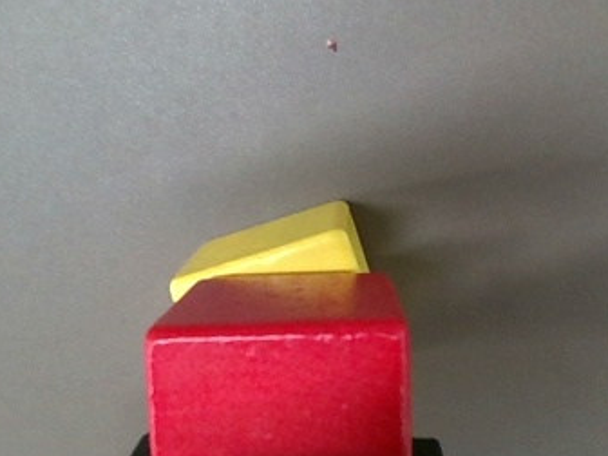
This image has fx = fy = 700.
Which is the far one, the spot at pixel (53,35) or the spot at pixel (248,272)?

Of the two, the spot at pixel (53,35) and the spot at pixel (248,272), the farther is the spot at pixel (53,35).

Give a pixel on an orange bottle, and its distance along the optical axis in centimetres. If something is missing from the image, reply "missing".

missing

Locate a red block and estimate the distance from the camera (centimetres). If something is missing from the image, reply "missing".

(279,420), 13 centimeters

